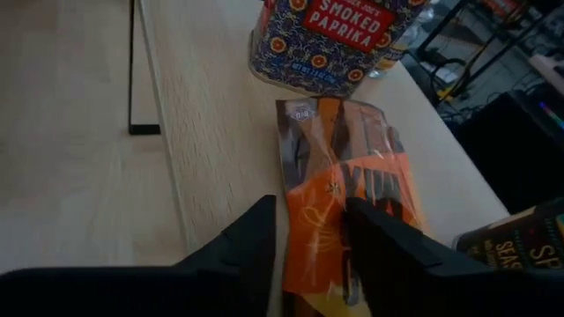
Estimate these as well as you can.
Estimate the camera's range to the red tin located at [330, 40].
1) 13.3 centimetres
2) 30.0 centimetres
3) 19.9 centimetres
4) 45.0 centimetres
1
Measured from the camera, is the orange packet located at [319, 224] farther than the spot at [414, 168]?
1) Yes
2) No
2
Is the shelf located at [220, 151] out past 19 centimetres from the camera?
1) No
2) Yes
1
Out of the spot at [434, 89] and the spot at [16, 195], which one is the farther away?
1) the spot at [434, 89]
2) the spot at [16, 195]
1
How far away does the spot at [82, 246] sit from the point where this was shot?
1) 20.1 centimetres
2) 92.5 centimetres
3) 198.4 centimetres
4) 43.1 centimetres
1
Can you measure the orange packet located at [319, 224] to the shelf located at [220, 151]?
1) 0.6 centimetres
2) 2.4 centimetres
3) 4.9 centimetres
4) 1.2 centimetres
3
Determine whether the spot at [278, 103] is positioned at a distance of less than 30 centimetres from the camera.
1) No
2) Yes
2
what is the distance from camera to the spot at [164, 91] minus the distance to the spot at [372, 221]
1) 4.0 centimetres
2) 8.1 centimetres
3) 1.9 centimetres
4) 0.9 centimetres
1
